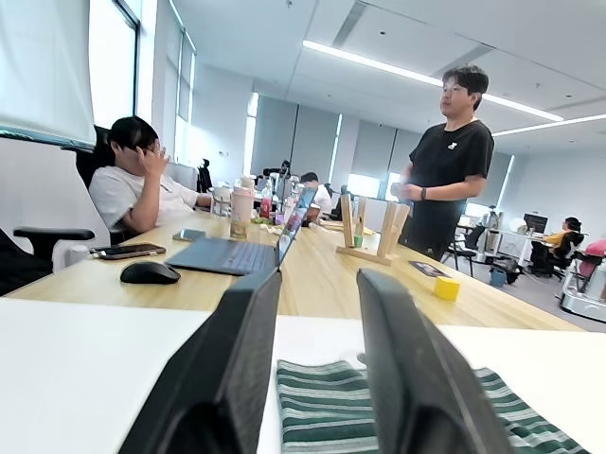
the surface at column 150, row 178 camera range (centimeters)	103
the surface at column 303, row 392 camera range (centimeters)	29
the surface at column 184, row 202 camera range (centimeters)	137
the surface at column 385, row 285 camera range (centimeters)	8
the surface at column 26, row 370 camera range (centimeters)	25
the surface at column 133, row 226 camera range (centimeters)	102
